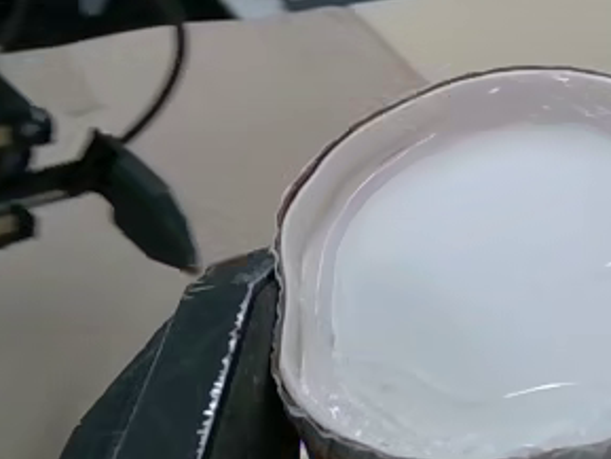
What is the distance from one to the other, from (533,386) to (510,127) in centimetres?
3.8

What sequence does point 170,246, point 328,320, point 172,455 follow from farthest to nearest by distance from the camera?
point 170,246 → point 328,320 → point 172,455

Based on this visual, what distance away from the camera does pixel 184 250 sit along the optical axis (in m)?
0.323

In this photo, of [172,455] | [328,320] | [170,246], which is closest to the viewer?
[172,455]

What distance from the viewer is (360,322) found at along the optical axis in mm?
82

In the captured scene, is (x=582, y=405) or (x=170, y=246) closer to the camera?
(x=582, y=405)

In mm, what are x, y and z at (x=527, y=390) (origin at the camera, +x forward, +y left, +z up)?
(70, -19, -14)

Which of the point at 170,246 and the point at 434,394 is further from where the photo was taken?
the point at 170,246

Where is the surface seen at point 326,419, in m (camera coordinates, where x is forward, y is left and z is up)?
(0.074, -0.002, -0.017)

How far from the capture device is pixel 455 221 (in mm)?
90

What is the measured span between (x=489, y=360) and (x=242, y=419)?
0.074 feet

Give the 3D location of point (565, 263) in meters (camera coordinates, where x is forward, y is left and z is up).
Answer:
(0.081, -0.026, -0.003)

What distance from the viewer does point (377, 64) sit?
0.669m

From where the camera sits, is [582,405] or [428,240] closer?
[582,405]

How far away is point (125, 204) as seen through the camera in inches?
13.12

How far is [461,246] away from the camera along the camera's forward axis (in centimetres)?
8.7

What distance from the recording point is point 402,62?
673mm

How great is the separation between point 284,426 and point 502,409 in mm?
23

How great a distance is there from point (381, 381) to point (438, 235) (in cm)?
2.0

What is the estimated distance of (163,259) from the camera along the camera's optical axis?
32.9 cm

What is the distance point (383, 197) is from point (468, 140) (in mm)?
13

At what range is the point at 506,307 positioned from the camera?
79 millimetres
